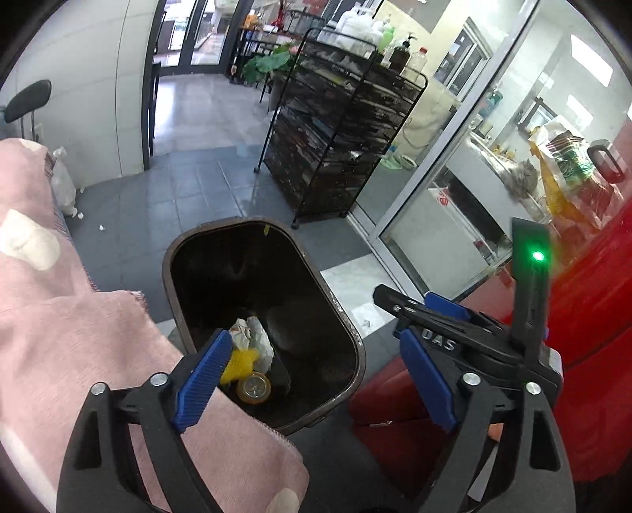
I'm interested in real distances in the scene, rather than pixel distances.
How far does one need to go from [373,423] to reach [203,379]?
0.709m

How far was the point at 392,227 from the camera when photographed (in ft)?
3.916

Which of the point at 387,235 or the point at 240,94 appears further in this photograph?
the point at 240,94

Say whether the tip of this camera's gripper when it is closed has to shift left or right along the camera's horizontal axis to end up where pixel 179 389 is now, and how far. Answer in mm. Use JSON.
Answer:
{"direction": "left", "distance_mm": 43}

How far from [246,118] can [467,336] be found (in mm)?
2586

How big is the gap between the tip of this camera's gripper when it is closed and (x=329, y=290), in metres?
0.222

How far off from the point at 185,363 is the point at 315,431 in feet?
2.541

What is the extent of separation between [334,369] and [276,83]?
1996mm

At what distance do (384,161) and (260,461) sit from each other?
2245mm

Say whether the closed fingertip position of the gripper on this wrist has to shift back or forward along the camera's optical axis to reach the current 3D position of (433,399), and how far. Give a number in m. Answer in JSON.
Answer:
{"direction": "back", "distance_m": 0.062}

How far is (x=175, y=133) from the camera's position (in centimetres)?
153.5

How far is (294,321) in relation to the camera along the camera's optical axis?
456 mm

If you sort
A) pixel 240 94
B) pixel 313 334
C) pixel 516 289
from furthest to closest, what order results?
pixel 240 94
pixel 313 334
pixel 516 289

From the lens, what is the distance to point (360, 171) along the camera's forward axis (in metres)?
1.065

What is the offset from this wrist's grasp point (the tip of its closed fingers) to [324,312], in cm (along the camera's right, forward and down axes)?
(1.1, 22.8, 3.5)

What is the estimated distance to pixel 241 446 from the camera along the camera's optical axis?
11.9 centimetres

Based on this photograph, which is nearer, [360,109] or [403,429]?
[403,429]

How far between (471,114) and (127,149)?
158.7cm

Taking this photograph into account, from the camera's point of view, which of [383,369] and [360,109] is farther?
[383,369]

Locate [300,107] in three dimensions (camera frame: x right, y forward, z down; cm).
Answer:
(-7.7, 93.0, -71.5)

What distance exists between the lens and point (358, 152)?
3.074ft

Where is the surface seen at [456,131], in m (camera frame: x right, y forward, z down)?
(0.551, 0.740, -0.532)

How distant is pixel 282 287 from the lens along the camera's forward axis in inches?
17.66

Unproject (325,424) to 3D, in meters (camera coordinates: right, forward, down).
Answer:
(0.025, 0.682, 0.531)

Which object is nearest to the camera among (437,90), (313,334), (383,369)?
(313,334)

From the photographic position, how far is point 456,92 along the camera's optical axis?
67.37 inches

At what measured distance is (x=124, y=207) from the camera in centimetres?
86.0
